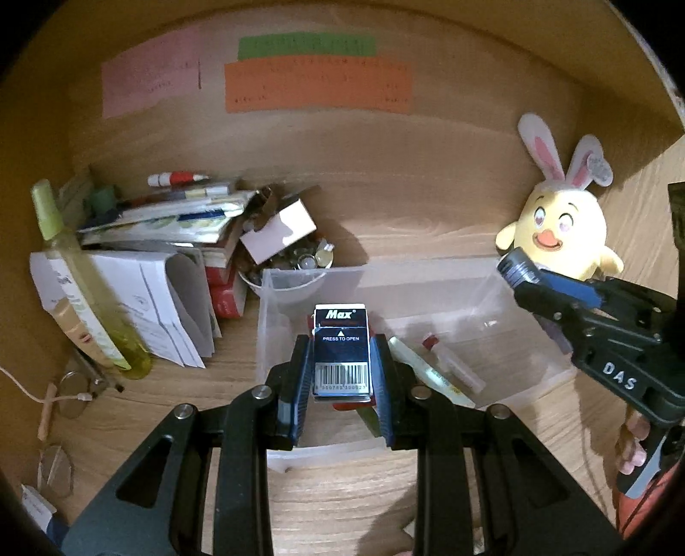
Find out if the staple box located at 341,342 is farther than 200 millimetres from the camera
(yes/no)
No.
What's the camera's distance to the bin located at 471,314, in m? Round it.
Approx. 0.30 metres.
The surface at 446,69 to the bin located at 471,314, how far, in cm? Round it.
Approx. 31 centimetres.
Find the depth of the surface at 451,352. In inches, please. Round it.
Approx. 9 inches.
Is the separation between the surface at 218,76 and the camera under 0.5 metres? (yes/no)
Yes.
